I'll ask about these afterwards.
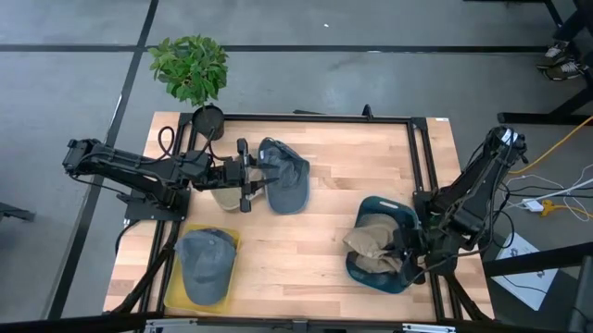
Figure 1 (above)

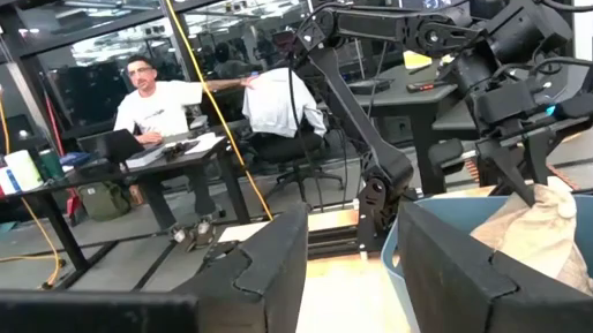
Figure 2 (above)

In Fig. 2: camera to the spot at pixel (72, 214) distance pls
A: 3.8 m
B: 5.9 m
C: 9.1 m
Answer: A: 3.8 m
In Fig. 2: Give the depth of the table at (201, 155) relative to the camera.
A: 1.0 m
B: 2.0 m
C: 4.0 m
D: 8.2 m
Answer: B: 2.0 m
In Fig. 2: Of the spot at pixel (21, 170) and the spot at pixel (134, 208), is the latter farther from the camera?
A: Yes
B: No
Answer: A: Yes
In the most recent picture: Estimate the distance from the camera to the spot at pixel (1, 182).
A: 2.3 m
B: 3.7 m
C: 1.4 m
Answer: A: 2.3 m
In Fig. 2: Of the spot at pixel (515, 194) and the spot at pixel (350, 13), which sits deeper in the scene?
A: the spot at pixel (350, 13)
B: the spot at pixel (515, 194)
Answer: A: the spot at pixel (350, 13)
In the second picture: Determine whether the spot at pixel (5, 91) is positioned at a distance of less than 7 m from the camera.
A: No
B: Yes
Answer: B: Yes
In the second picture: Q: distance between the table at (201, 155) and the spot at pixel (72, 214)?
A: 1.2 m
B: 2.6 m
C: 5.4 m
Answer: B: 2.6 m
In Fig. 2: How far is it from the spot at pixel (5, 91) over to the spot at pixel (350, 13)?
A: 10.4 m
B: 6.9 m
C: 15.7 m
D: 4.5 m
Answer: D: 4.5 m
